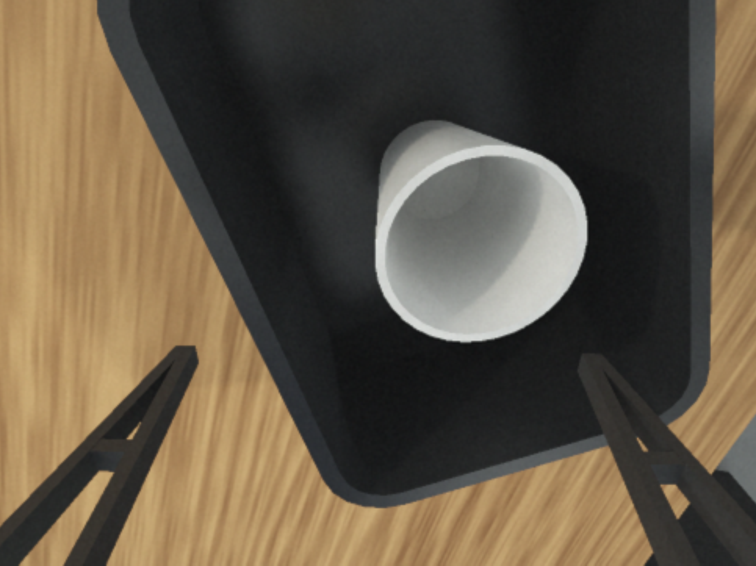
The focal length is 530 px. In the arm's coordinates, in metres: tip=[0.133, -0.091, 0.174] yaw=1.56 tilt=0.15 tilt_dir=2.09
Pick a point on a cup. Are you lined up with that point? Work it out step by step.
Cup: at (473, 232)
Spot straight below the gripper: (353, 179)
Offset right in the image ≈ 0.051 m
Offset up in the image ≈ -0.016 m
Image right, in the arm's axes = (cos(yaw), sin(yaw)) = (cos(1.56), sin(1.56)) = (0.011, 1.000)
Image up, in the arm's axes = (-sin(yaw), cos(yaw)) = (-1.000, 0.011)
Move = offset right · image right + offset up · image up = 0.051 · (0.011, 1.000) + (-0.016) · (-1.000, 0.011) = (0.017, 0.051) m
Target = tip + move = (0.133, -0.091) + (0.017, 0.051) = (0.150, -0.040) m
Distance to move = √(0.017² + 0.051²) = 0.054 m
Lined up (within 0.02 m)? 0.054 ≥ 0.02, so no
